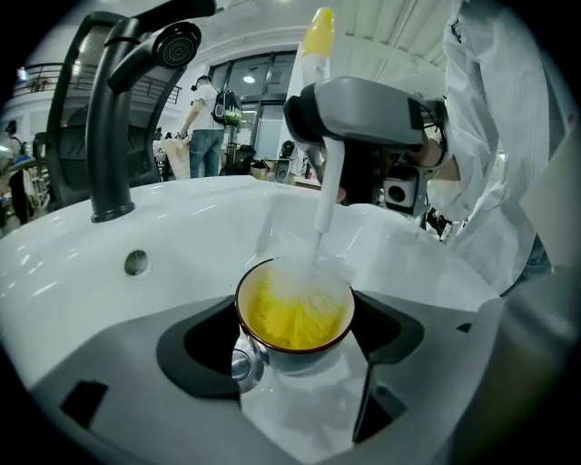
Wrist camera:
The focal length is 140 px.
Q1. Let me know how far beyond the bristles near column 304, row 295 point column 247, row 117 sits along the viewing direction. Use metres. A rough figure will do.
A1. about 3.23 m

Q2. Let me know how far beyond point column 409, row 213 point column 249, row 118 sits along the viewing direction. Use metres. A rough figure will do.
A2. about 3.23 m

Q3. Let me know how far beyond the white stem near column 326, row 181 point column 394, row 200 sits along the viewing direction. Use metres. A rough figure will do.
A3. about 0.03 m

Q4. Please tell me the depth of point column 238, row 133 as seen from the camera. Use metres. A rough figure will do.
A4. about 3.55 m

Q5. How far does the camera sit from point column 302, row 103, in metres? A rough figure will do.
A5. about 0.04 m

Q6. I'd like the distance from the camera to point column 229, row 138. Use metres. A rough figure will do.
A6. about 3.55 m

